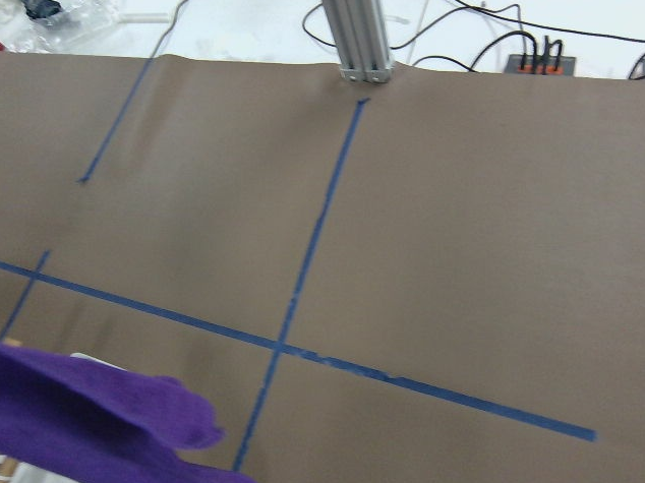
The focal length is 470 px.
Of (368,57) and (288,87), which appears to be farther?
(288,87)

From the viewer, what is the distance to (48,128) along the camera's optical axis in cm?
79.7

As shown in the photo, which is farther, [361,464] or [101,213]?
[101,213]

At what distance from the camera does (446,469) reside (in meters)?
0.442

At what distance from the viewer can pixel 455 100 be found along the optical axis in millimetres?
598

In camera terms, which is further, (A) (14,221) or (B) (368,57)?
(A) (14,221)

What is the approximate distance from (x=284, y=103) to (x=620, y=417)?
21.41 inches

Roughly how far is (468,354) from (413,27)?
577 millimetres

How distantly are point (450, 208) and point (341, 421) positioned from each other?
26.3cm

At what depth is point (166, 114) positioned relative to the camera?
28.81 inches

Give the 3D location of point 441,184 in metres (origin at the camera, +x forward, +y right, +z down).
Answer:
(0.558, 0.141, -0.068)

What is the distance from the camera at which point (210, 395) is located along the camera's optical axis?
21.03 inches

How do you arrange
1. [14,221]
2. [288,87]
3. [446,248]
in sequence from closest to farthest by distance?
[446,248] < [288,87] < [14,221]

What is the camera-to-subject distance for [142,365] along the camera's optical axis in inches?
22.52

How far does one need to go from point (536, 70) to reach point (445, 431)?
51.2 cm

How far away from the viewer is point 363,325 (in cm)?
51.7

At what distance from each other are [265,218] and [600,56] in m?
0.530

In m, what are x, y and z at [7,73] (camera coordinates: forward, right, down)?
(0.897, -0.603, -0.322)

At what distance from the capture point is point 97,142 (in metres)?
0.750

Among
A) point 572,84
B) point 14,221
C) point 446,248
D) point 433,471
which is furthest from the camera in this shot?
point 14,221

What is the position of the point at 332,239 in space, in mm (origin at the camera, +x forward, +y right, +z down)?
(569, 12, -2)

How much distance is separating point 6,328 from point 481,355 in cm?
62.6

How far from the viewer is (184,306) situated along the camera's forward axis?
0.589 metres
